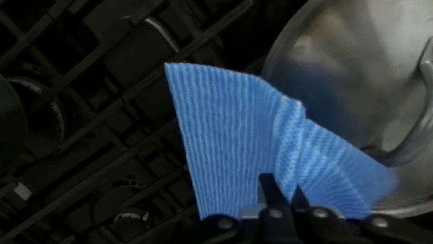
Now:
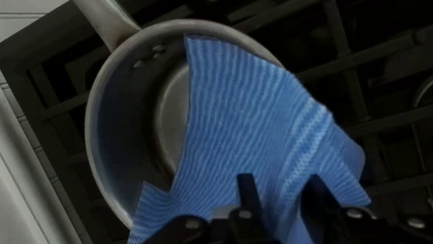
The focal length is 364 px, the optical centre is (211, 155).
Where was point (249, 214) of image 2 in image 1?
on the gripper
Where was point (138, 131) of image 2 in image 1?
out of view
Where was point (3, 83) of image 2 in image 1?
out of view
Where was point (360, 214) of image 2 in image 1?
on the gripper
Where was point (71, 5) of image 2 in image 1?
out of view
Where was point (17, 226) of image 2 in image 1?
out of view
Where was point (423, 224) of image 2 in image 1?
on the gripper
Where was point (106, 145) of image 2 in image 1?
out of view
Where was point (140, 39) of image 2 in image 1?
out of view
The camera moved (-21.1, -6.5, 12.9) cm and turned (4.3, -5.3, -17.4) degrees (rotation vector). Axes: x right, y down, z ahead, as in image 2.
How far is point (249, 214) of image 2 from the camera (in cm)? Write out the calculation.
Match in image 1: it moves with the camera, so can't triangulate
Estimated depth ≈ 12.6 cm
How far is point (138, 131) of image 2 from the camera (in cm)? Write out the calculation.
Match in image 1: out of view, so can't triangulate
Estimated depth ≈ 29.9 cm
